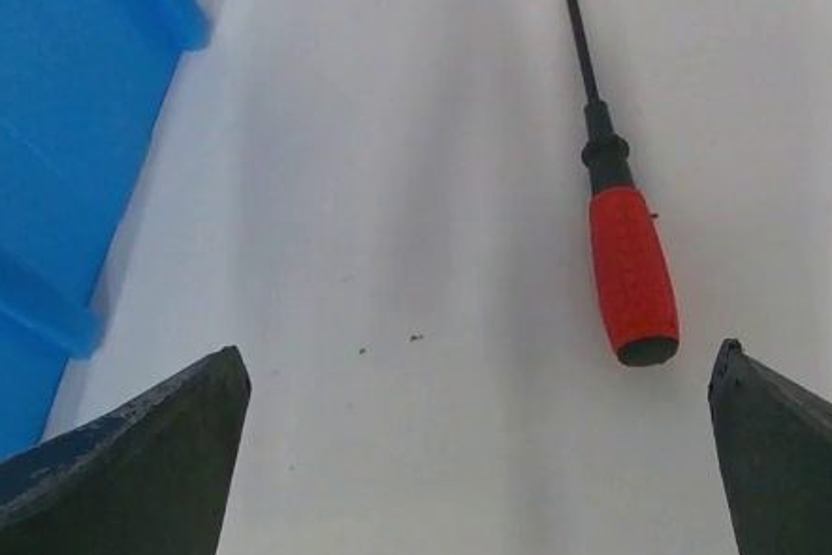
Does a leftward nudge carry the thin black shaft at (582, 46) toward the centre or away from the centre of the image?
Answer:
toward the centre
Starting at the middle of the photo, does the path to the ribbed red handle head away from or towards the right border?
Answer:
towards
